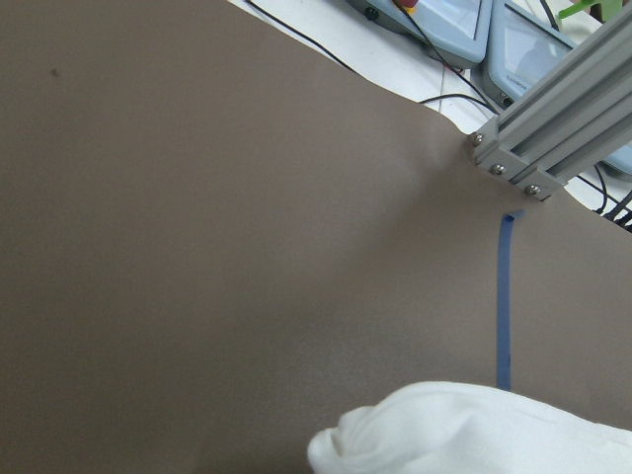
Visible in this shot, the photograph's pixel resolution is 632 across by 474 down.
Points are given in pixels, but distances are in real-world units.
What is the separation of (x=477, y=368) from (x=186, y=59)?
237 millimetres

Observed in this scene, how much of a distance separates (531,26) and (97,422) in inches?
30.56

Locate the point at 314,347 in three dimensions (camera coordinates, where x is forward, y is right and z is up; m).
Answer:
(0.215, -0.001, -0.050)

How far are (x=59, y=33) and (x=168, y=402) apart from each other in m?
0.192

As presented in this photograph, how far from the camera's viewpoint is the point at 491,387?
250 millimetres

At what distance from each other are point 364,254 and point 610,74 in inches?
6.92

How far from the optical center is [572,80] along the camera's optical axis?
0.270 meters

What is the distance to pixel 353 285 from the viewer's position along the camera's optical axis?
0.241 meters

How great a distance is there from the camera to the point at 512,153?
0.315 m

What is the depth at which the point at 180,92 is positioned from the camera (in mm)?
249

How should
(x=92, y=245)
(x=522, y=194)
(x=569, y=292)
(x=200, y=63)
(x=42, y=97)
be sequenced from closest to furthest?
(x=92, y=245)
(x=42, y=97)
(x=200, y=63)
(x=569, y=292)
(x=522, y=194)

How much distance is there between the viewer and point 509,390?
25.4 cm

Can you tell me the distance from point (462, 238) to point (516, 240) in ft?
0.163

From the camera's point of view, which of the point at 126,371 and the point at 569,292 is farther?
the point at 569,292

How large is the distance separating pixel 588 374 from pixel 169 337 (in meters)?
0.254

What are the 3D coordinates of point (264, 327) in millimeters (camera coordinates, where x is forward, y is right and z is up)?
(209, -24, -40)

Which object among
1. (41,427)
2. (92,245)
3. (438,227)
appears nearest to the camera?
(41,427)

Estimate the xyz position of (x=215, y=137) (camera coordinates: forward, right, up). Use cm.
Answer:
(24.6, -5.4, 5.5)

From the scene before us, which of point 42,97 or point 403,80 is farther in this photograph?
point 403,80

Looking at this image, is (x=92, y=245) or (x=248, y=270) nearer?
(x=92, y=245)

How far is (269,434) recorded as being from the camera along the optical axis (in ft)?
0.620

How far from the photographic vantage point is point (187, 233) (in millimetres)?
214

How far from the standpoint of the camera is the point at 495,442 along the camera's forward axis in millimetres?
215
